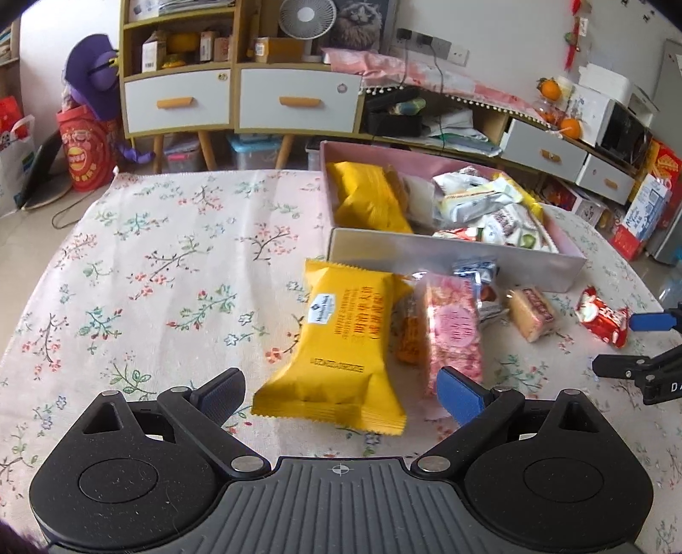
Comparing the small tan biscuit @ column 533, row 313 and the large yellow snack pack @ column 341, row 341, the more distant object is the small tan biscuit.
The pink-lined box @ column 451, row 258 is at a depth of 226 mm.
Behind the pink-labelled cracker pack @ column 455, row 328, at a greater camera distance, sits the red wrapper @ column 604, row 320, by 42 mm.
Looking through the camera, the silver wrapper @ column 476, row 267 is about 225 mm away.
The estimated distance from the small tan biscuit @ column 533, row 313 to the large yellow snack pack @ column 341, row 341 is 156 mm.
